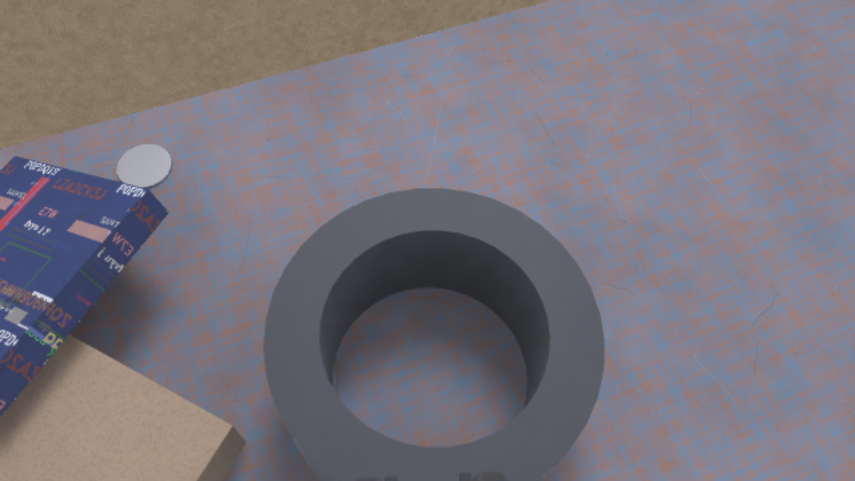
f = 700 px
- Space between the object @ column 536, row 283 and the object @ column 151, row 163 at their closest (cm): 9.2 cm
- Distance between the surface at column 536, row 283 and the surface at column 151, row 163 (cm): 18.4 cm
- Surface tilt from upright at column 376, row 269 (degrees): 0 degrees
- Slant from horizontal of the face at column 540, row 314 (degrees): 89 degrees
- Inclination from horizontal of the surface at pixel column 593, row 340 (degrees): 0 degrees
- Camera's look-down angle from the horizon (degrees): 61 degrees
